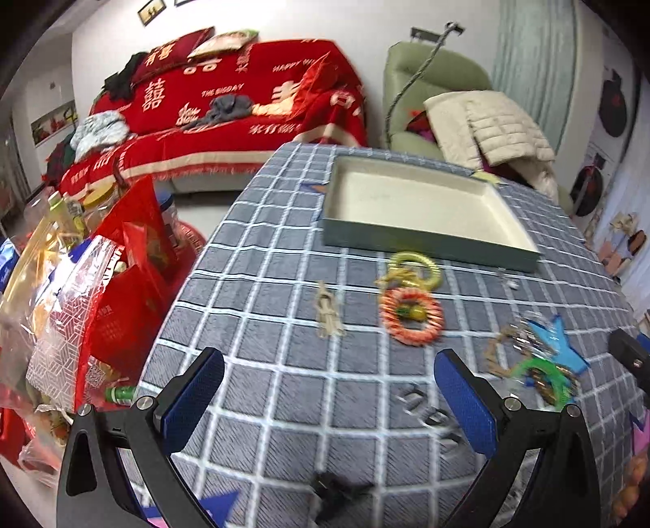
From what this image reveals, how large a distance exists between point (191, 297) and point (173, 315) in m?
0.025

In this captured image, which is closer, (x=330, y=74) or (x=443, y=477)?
(x=443, y=477)

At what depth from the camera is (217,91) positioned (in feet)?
3.927

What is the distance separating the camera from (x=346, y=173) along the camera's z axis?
1.319 feet

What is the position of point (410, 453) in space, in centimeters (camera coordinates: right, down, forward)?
(5.6, 12.0, 13.3)

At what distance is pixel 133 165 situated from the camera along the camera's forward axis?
39.29 inches

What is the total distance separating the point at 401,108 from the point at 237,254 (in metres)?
1.196

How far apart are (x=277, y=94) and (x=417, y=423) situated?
165.9cm

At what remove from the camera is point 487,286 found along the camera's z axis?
0.241m

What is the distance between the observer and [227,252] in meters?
0.260

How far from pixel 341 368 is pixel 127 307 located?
0.925 feet

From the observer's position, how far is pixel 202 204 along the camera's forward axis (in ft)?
4.303

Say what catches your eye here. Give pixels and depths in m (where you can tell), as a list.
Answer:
- yellow coiled hair tie [414,271]
- small pale gold clip [329,313]: 0.212 m
- orange coiled hair tie [410,317]

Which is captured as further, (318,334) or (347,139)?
(347,139)

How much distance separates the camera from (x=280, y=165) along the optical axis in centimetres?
41.3

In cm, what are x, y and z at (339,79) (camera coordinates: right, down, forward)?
(6.6, -121.4, 118.0)

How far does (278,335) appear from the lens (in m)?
0.196

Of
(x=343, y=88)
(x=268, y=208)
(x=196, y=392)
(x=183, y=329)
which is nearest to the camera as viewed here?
(x=196, y=392)
